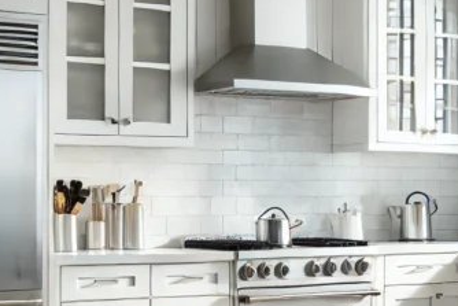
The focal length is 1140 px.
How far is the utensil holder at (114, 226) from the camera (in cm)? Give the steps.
Edges: (114, 202), (114, 250)
True size ≈ 23.8 cm
Size in the image = 250 - 202 = 48 px
Distance from the camera = focal length × true size / size in the image = 1140 × 23.8 / 48 = 565.2 cm
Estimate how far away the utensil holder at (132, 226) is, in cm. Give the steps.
Edges: (134, 202), (134, 250)
True size ≈ 24.0 cm
Size in the image = 250 - 202 = 48 px
Distance from the camera = focal length × true size / size in the image = 1140 × 24.0 / 48 = 570.0 cm
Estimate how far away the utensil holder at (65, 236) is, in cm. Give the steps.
Edges: (65, 213), (66, 252)
True size ≈ 18.6 cm
Size in the image = √((66 - 65)² + (252 - 213)²) = 39 px
Distance from the camera = focal length × true size / size in the image = 1140 × 18.6 / 39 = 543.7 cm
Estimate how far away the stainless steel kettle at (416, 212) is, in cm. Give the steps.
Edges: (418, 190), (418, 240)
True size ≈ 29.7 cm
Size in the image = 240 - 190 = 50 px
Distance from the camera = focal length × true size / size in the image = 1140 × 29.7 / 50 = 677.2 cm
